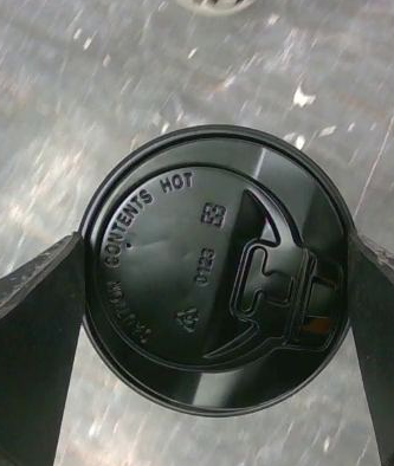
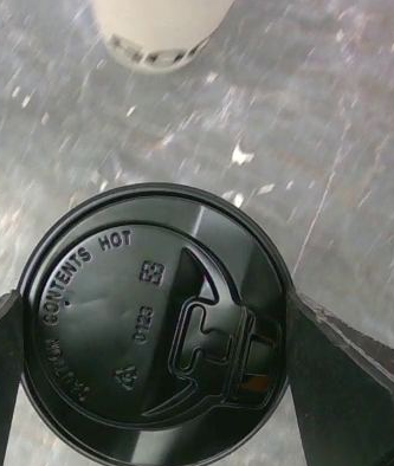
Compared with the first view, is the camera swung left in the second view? no
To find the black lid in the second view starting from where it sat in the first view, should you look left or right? left
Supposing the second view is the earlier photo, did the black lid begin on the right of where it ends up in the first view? no
